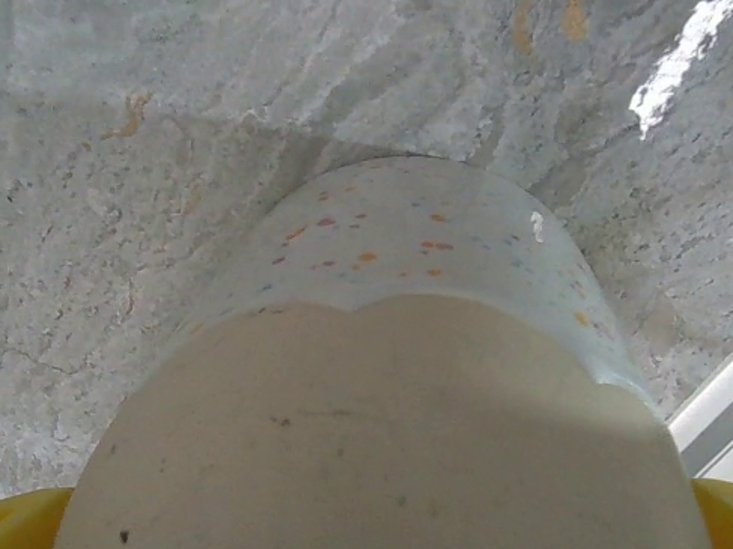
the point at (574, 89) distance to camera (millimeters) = 115
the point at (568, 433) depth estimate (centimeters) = 6.0
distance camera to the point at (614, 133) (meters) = 0.118
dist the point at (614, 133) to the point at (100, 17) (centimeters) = 10.7
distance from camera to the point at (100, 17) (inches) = 4.7
